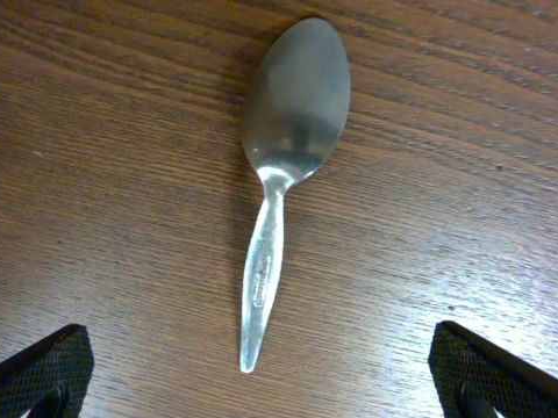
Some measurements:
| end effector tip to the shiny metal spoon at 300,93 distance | 65 millimeters. |
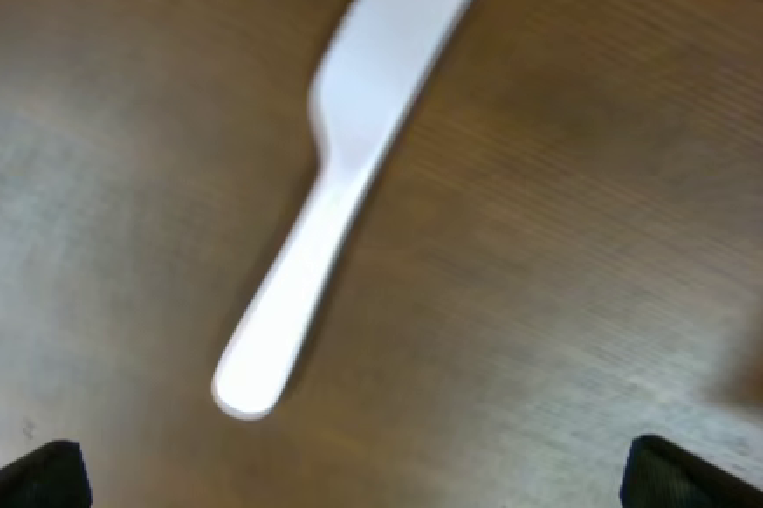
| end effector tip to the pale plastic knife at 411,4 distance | 98 millimeters. |
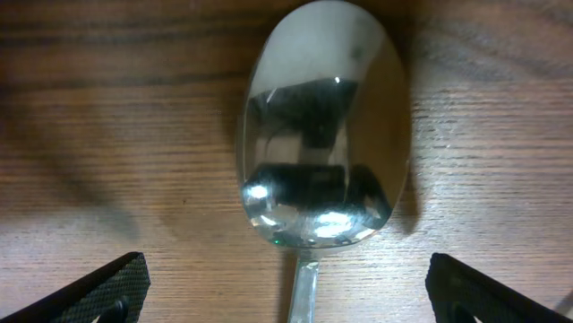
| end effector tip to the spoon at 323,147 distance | 47 millimeters. |
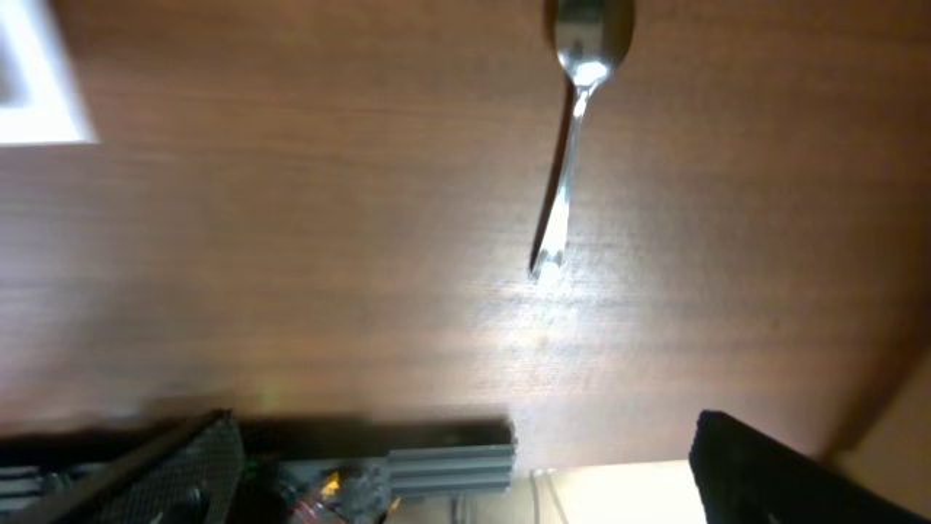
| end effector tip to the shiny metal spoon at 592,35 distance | 216 millimeters. |
